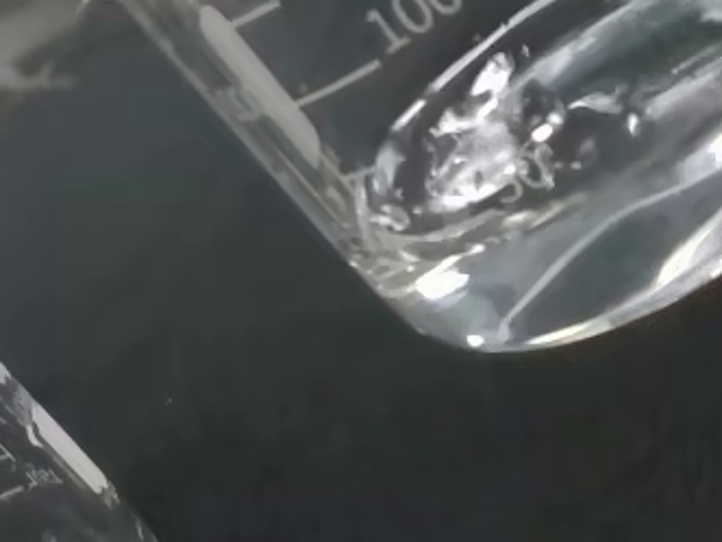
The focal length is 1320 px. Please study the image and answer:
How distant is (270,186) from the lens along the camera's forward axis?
369 mm

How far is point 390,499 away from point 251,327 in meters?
0.09

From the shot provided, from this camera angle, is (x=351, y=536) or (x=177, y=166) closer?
(x=351, y=536)

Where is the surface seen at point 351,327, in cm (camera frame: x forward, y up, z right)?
(28.4, -1.2, -0.2)

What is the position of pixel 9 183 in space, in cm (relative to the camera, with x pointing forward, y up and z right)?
(50.6, 3.3, -13.3)

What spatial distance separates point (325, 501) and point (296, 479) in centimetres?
1.1

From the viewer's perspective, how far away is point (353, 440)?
25.0cm

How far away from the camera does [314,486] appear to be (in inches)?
9.65

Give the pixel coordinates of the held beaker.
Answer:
(599, 88)

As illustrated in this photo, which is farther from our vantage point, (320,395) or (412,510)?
(320,395)

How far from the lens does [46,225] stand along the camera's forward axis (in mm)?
444

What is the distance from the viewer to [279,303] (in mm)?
311

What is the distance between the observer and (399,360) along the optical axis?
0.26 meters

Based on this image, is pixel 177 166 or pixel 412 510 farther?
pixel 177 166

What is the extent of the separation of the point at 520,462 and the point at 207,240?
16.3cm

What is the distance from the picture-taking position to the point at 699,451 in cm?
20.0

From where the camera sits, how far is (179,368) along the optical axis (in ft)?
1.02

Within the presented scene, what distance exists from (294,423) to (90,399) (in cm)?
7.9
